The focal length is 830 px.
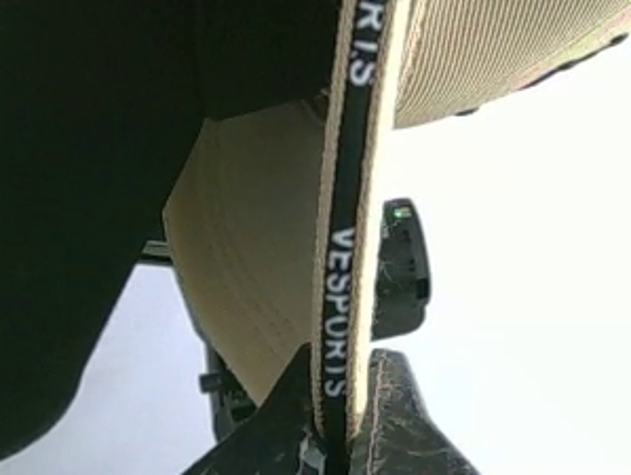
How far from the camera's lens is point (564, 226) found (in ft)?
2.935

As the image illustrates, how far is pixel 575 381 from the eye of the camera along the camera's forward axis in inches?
37.00

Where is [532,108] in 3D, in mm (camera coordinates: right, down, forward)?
(228, -134, 858)

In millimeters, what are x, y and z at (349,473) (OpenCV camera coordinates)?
(4, 26, 89)

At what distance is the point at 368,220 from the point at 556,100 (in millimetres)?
822

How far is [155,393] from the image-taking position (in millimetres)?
837

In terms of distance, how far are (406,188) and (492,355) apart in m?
0.218

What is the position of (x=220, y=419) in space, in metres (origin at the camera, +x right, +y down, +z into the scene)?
(-0.050, 0.097, 0.444)

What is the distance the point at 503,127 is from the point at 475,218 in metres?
0.099

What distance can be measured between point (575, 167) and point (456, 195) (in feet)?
0.458

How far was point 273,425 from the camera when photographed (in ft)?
0.335

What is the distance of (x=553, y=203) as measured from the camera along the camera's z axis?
886 millimetres

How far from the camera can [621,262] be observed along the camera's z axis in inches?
36.22

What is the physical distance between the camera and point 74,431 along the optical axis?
834 mm

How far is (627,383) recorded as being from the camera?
0.957 m

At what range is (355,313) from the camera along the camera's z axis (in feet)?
0.308
